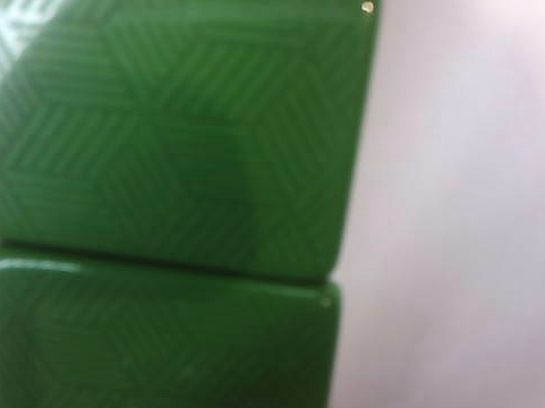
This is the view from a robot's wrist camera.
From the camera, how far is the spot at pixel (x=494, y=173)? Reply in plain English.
Relative to the camera, the spot at pixel (x=494, y=173) sits at a depth of 0.097 m.

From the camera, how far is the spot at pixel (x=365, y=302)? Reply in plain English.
Relative to the camera, the spot at pixel (x=365, y=302) sits at a depth of 0.105 m.

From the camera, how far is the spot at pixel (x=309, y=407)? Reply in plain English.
Relative to the camera, the spot at pixel (x=309, y=407) sits at a depth of 0.060 m.

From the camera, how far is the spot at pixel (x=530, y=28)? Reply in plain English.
Relative to the camera, the spot at pixel (x=530, y=28) sits at a depth of 0.092 m.

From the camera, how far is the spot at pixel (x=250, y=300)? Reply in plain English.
Relative to the camera, the spot at pixel (x=250, y=300) sits at a depth of 0.057 m.

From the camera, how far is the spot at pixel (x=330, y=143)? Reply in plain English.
Relative to the camera, the spot at pixel (x=330, y=143) sits at a depth of 0.053 m.

